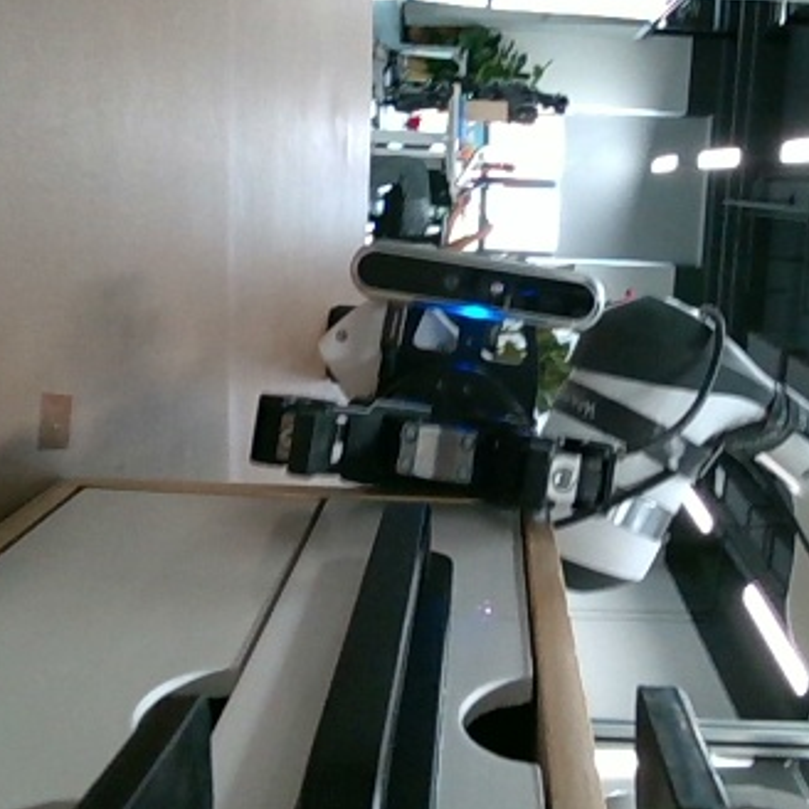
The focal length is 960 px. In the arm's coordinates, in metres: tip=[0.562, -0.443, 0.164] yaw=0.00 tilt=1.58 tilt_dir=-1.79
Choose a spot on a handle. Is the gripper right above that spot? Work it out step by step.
Handle: pixel (381, 751)
Going straight down, the gripper lands: left of the picture
Gap right in the picture ≈ -0.013 m, ignoring height (the point only appears right of the landing spot because of the viewpoint)
Gap up in the picture ≈ -0.010 m
Picture right, in the arm's axes = (cos(yaw), sin(yaw)) = (cos(0.00), sin(0.00)) = (1.000, 0.000)
Picture up, in the arm's axes = (-sin(yaw), cos(yaw)) = (0.000, 1.000)
Move = gap right · picture right + gap up · picture up = -0.013 · (1.000, 0.000) + (-0.010) · (0.000, 1.000) = (-0.013, -0.010) m
Goal = tip + move = (0.562, -0.443) + (-0.013, -0.010) = (0.549, -0.453) m
Distance to move = √((-0.013)² + (-0.010)²) = 0.016 m
Lined up (within 0.02 m)? 0.016 < 0.02, so yes
